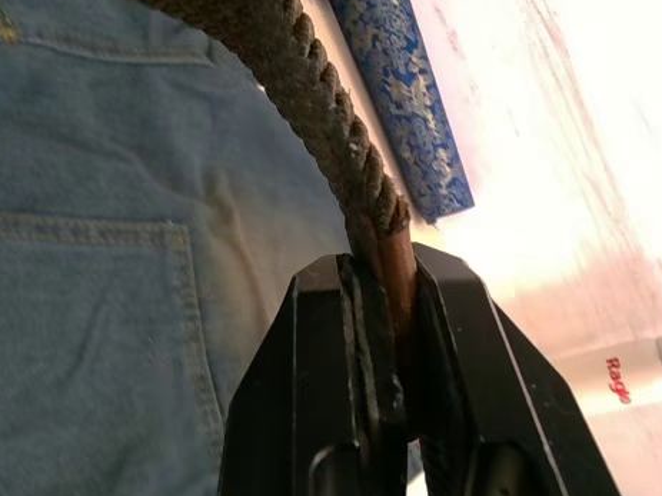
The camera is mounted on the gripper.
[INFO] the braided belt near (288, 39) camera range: 3.3 inches.
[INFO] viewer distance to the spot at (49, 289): 8.6 inches.
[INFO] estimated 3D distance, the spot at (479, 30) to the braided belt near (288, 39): 23.5 inches.
